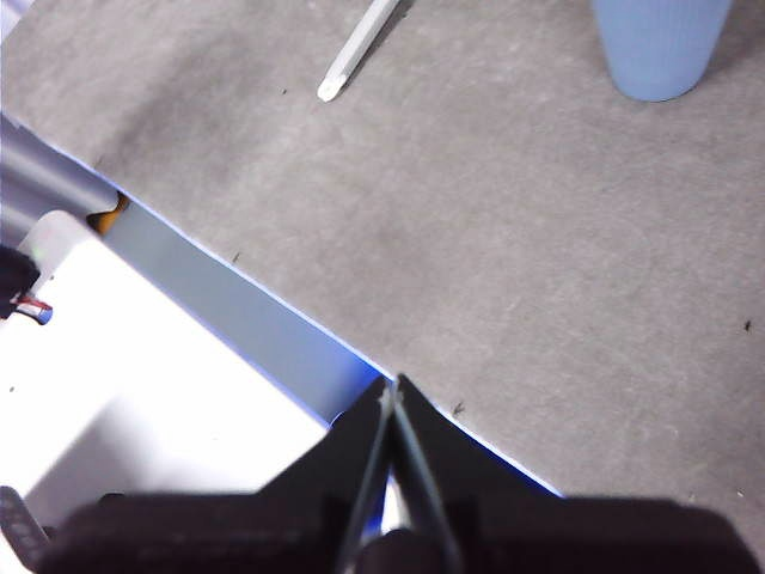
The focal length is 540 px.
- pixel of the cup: (659, 47)
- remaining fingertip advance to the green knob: Not in this picture.
